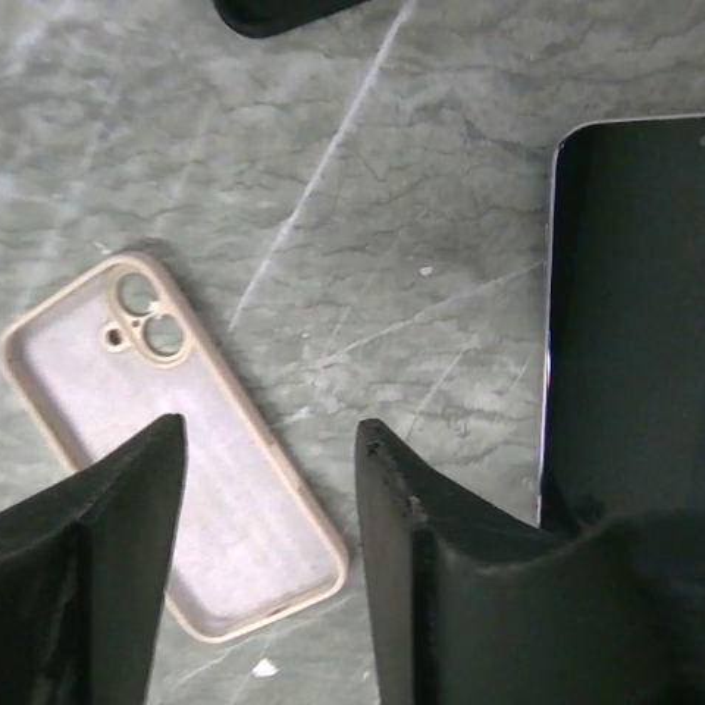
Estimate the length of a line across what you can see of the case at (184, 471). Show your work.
True span: about 15.7 cm
Edges: (63, 289), (281, 616)
Span in the image = sqrt((281 - 63)^2 + (616 - 289)^2) = 393 px
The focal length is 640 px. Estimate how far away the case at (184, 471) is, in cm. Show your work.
Depth = focal length * true span / span in the image = 640 * 15.7 / 393 = 25.6 cm
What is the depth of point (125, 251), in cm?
22.9
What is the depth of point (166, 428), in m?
0.133
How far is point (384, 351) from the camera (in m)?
0.229
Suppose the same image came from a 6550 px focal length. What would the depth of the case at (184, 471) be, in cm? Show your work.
Depth = focal length * true span / span in the image = 6550 * 15.7 / 393 = 261.7 cm
